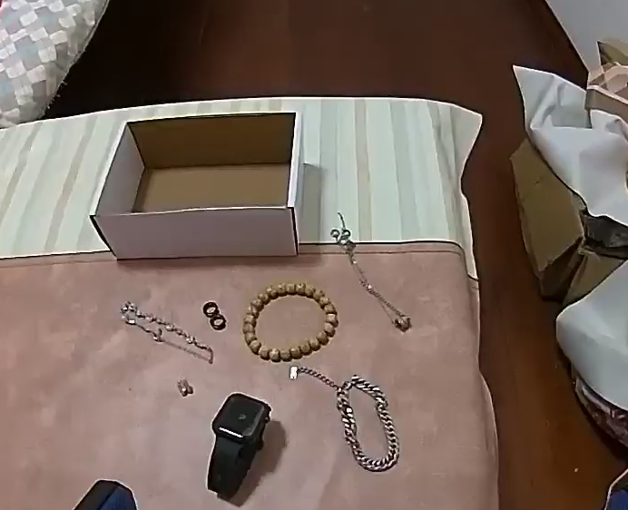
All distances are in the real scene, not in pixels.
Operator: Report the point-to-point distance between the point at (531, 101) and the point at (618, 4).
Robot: 36 cm.
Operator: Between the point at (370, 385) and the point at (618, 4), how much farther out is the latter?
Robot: 60 cm.
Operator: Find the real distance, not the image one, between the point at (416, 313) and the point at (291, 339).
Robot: 11 cm.
